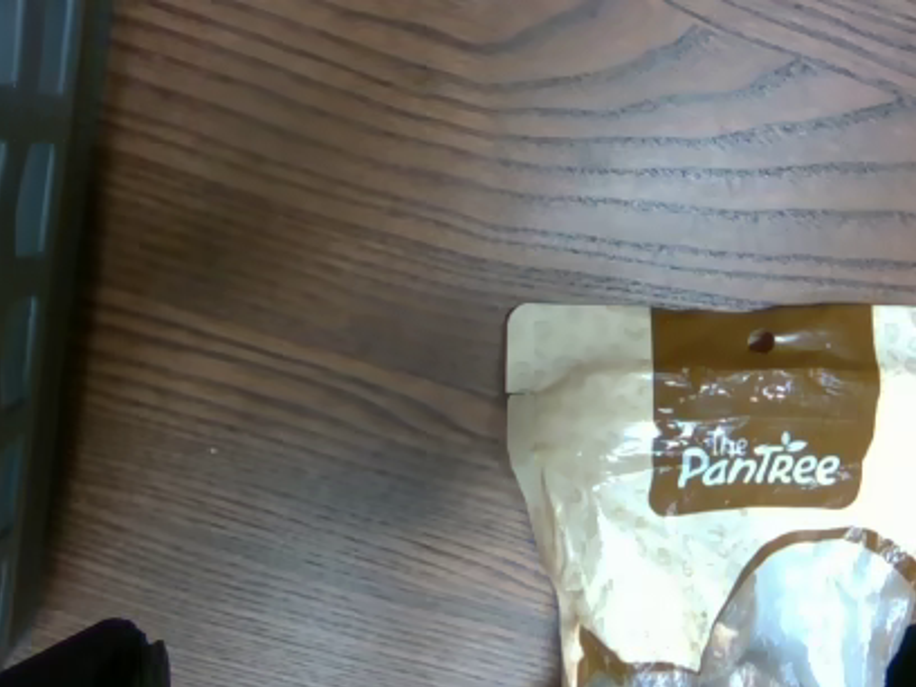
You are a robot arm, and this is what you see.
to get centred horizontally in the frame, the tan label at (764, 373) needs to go left.
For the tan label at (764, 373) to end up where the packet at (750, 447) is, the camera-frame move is 0.3 cm left, 2.2 cm down and 0.3 cm forward.
